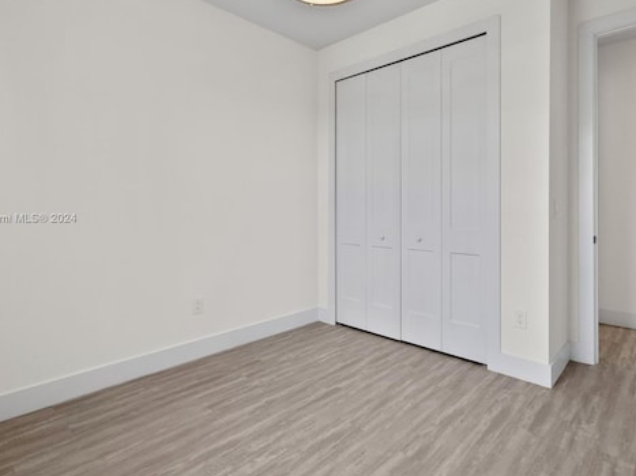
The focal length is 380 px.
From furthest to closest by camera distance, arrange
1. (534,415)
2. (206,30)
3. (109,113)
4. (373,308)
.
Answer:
(373,308) → (206,30) → (109,113) → (534,415)

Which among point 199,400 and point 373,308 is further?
point 373,308

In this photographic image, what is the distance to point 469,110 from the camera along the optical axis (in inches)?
108

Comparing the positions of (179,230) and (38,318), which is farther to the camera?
(179,230)

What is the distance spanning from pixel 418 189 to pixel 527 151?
0.90 metres

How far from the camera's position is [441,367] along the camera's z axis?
9.12 feet

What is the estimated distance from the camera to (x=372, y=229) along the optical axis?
353 centimetres

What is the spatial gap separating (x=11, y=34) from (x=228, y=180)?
156cm

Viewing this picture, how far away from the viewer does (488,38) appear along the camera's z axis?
2567mm

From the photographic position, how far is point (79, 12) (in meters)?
2.40

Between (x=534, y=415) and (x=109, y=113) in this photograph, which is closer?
(x=534, y=415)

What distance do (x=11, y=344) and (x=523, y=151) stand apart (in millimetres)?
3337

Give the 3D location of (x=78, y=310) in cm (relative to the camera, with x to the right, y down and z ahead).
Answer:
(-150, 45, 250)

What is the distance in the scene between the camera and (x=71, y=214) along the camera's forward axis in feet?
8.05

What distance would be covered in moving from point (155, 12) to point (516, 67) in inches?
101

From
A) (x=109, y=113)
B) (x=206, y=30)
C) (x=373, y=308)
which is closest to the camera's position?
(x=109, y=113)

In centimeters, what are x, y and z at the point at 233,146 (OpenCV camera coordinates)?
(-71, -79, 323)

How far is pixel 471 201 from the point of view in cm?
278

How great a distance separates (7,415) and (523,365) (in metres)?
3.13

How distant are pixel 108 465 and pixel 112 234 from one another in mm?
1384

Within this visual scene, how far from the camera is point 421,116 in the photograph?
306 cm

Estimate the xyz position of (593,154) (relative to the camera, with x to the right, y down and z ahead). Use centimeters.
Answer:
(202, -62, 265)

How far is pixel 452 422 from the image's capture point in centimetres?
209
